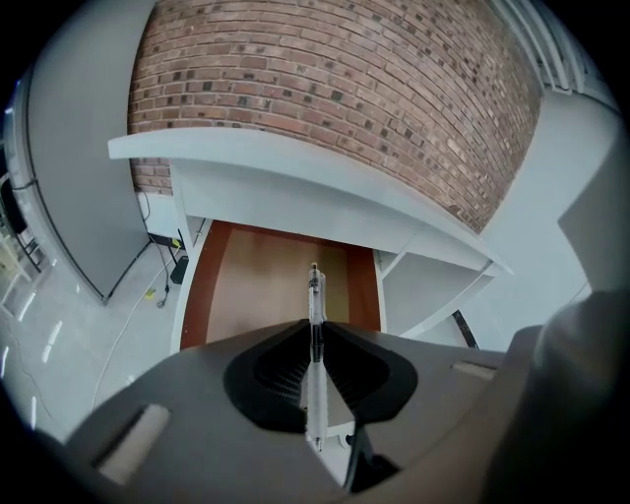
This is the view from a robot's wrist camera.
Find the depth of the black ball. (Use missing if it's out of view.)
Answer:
missing
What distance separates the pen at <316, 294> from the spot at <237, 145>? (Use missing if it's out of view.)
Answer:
12.4 cm
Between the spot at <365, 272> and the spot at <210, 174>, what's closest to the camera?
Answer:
The spot at <210, 174>
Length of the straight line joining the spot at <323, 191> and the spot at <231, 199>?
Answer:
8.9 cm
